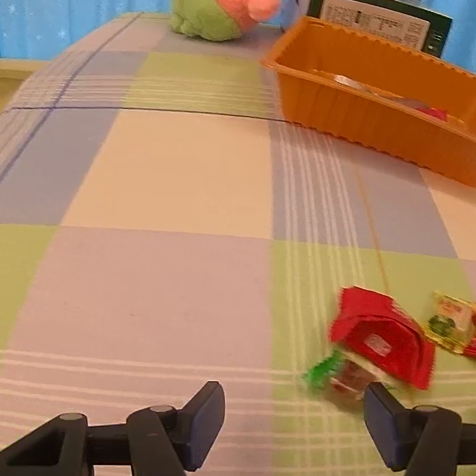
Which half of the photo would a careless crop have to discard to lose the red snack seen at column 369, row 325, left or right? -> right
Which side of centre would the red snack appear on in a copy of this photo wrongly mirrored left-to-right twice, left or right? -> right
